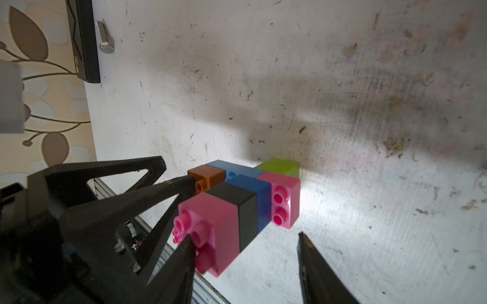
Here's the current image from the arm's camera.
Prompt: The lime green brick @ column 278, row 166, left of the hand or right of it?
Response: Right

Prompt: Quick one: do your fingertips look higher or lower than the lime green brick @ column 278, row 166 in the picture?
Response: Lower

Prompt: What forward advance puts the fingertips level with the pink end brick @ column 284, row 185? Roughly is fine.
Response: 4 centimetres

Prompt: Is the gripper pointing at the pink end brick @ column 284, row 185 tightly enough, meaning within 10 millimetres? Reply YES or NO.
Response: NO

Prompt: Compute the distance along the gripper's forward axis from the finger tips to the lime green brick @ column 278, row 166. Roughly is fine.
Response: 8 centimetres

